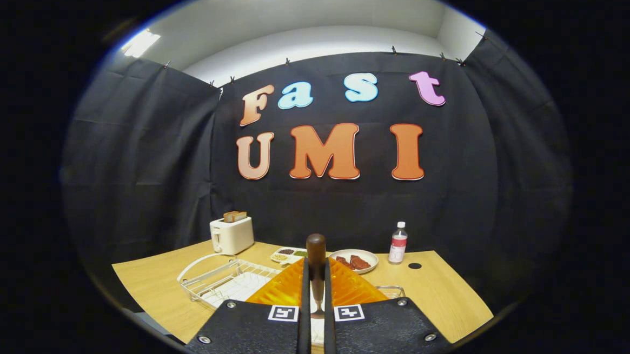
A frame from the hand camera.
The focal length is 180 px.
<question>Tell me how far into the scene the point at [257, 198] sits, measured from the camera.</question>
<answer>0.910m</answer>
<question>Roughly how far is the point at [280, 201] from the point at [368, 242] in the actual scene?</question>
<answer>0.473m</answer>
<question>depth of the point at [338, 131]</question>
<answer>0.794m</answer>
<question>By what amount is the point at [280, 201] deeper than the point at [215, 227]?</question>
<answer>0.290m</answer>
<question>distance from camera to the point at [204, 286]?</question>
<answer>0.337m</answer>
